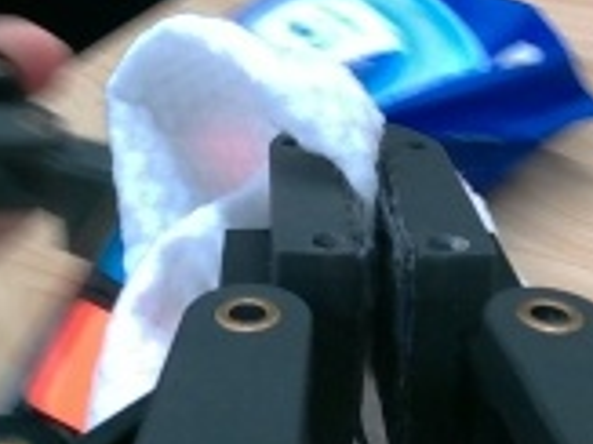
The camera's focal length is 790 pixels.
Along the camera's viewing axis, pixel (x=387, y=136) is 10 cm out.
As for pixel (x=485, y=9) and pixel (x=45, y=256), the farther away is pixel (x=45, y=256).
The distance between the camera and pixel (x=161, y=143) comes out to 10 cm.
